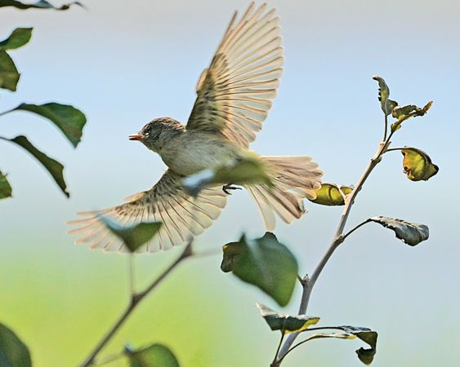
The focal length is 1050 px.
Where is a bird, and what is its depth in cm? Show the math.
Pixel: (216, 144)
Edges: (142, 249), (279, 27)
Span in the image = sqrt((279 - 142)**2 + (249 - 27)**2) = 261 px
True span ~ 18.5 cm
Distance from the camera = focal length * true span / span in the image = 1050 * 18.5 / 261 = 74.4 cm
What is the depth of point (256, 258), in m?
0.445
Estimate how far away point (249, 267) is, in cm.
44.3
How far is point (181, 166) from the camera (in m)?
0.766
